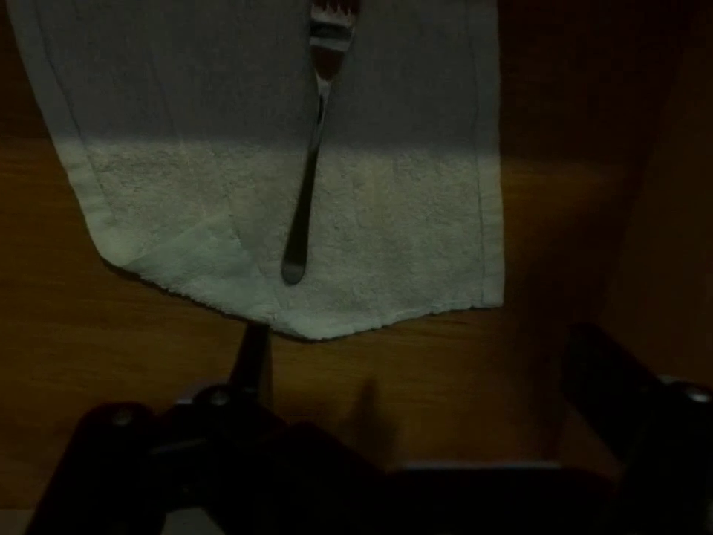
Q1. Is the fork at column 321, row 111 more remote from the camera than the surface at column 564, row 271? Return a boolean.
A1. false

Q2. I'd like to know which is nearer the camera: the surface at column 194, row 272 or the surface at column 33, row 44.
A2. surface at column 33, row 44

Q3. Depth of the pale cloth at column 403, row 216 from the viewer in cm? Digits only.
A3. 31.4

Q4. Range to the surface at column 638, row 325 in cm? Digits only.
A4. 31.1

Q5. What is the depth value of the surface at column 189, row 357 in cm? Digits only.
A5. 34.3

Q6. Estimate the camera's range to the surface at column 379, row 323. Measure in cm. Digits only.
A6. 34.0

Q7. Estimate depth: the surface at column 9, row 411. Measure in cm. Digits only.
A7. 34.9

